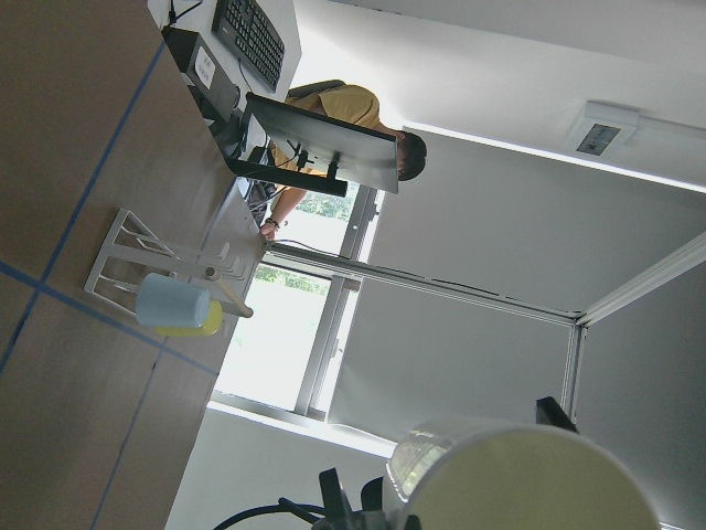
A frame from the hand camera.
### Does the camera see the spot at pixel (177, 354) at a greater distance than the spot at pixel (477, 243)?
no

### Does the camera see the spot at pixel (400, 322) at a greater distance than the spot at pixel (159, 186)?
yes

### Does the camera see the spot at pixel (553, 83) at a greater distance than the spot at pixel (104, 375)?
yes

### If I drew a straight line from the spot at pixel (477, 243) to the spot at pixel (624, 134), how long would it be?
2.8 feet

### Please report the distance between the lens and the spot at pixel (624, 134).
7.9 feet

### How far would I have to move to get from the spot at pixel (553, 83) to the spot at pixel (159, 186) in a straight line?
6.8 feet

